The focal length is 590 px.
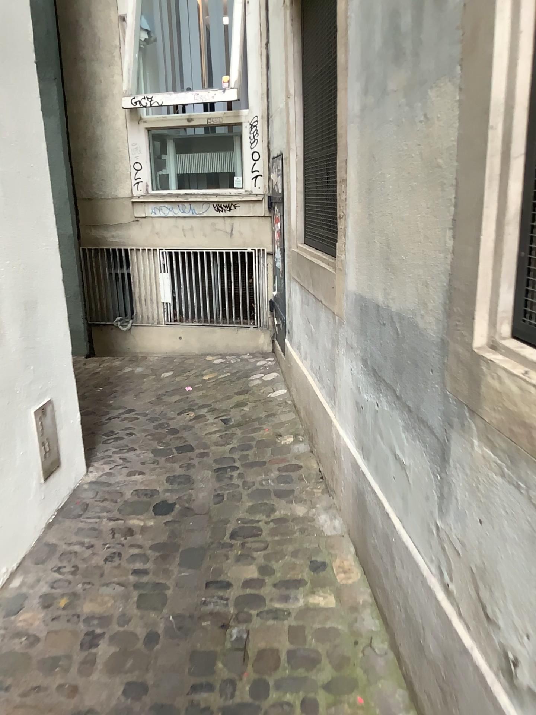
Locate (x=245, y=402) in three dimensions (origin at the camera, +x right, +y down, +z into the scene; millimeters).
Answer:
(-130, 322, 3639)

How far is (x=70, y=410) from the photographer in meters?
2.58

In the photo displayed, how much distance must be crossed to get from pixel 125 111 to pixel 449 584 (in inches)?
157

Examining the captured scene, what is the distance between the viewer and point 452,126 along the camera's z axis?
1188 mm

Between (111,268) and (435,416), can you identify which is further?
(111,268)

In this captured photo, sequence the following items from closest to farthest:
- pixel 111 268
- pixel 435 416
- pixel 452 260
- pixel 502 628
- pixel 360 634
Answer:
1. pixel 502 628
2. pixel 452 260
3. pixel 435 416
4. pixel 360 634
5. pixel 111 268

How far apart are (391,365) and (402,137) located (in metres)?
0.61

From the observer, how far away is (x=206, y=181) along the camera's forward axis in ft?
15.0

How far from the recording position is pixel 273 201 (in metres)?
3.87

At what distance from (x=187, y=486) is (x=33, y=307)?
1.03 meters

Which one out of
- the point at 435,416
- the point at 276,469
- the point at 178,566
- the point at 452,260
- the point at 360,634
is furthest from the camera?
the point at 276,469

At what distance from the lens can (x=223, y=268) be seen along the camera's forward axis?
14.7ft

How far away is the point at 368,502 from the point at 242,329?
2.80 m

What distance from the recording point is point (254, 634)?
72.1 inches

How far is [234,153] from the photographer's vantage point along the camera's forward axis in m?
4.47

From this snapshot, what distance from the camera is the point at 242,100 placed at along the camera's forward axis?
403 centimetres

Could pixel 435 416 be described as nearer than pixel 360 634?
Yes

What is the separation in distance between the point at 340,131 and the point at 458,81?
3.34ft

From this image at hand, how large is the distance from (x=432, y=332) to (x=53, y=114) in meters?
4.01

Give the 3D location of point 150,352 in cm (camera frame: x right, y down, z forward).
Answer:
(-93, 2, 476)

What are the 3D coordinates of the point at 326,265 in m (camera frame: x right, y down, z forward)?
(0.26, -0.37, 2.62)

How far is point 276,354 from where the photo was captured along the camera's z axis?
4.37 metres

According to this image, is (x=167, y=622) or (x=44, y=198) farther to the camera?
(x=44, y=198)
